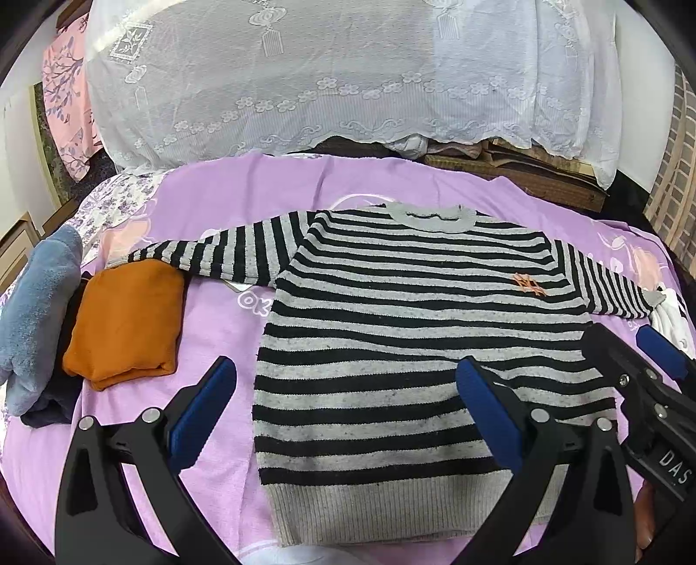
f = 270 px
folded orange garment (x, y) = [126, 322]
